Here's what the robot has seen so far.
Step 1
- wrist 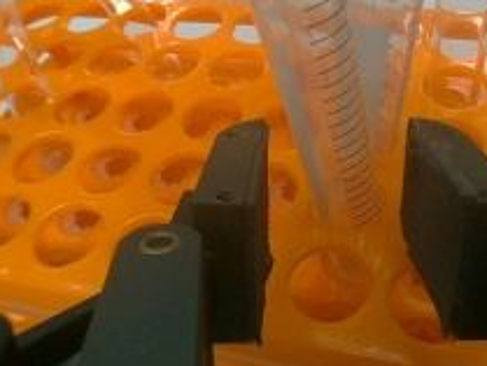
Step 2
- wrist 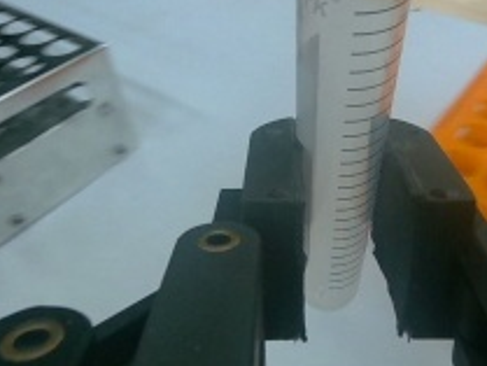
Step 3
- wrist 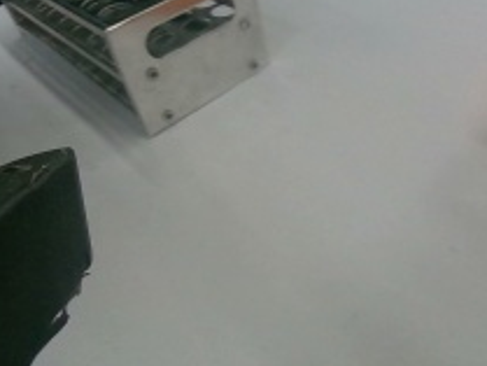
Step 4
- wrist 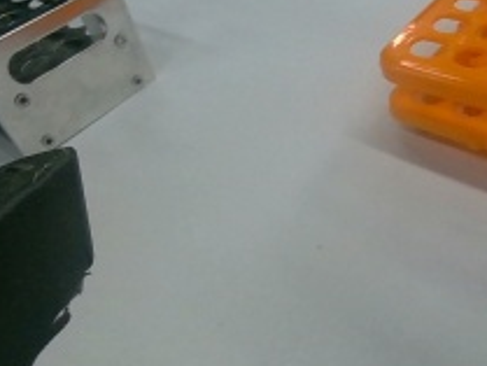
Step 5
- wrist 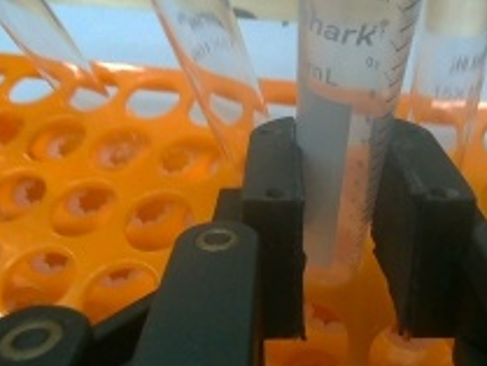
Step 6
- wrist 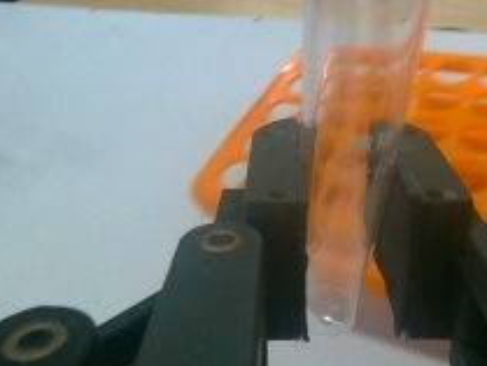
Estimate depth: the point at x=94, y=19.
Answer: Approx. 0.513 meters
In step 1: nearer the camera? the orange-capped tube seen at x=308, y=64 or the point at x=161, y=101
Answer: The orange-capped tube seen at x=308, y=64
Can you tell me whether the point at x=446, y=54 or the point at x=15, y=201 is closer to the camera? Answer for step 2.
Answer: The point at x=15, y=201
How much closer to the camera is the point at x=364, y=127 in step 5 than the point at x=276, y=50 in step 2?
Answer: 0.321 meters
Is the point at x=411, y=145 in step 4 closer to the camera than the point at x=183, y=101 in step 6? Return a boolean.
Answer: True
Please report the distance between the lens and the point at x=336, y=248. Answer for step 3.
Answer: Approx. 0.231 meters
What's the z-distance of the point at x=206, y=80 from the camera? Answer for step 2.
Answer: Approx. 0.379 meters
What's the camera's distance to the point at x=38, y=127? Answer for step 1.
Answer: Approx. 0.163 meters
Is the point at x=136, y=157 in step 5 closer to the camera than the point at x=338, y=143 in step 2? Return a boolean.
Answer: False
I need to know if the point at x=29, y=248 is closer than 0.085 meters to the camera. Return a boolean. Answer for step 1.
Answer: False
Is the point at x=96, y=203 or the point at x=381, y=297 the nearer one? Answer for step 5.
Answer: The point at x=381, y=297
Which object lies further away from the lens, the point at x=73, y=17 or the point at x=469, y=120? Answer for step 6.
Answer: The point at x=73, y=17
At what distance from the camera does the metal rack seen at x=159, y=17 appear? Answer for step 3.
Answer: Approx. 0.291 meters
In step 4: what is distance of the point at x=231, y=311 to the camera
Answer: Approx. 0.212 meters
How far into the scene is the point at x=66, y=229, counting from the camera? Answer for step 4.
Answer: Approx. 0.082 meters
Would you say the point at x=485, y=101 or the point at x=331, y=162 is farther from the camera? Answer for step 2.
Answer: The point at x=485, y=101
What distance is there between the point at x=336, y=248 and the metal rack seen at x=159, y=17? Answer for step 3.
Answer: Approx. 0.164 meters
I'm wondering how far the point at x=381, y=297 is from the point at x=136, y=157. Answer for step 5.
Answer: Approx. 0.087 meters
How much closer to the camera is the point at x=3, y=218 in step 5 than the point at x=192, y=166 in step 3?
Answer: 0.148 meters
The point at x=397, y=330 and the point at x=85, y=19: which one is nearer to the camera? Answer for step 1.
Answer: The point at x=397, y=330
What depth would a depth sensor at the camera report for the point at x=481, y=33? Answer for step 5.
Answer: Approx. 0.095 meters
